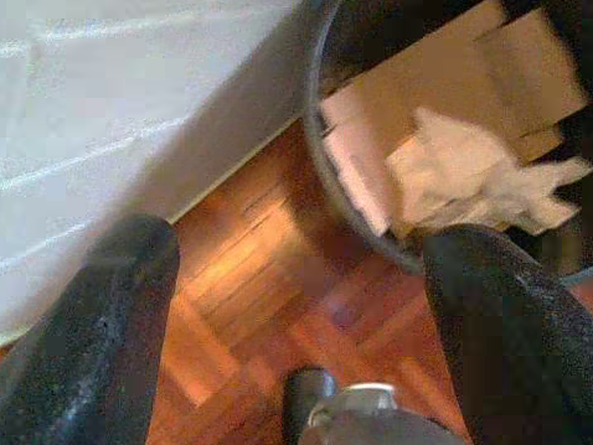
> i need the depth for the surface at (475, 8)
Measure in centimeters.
46.6 centimeters
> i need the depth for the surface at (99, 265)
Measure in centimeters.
7.4 centimeters
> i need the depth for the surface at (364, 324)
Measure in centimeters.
62.0 centimeters
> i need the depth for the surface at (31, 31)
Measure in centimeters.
16.7 centimeters
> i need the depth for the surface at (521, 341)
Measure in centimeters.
6.8 centimeters
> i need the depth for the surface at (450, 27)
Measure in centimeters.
46.4 centimeters
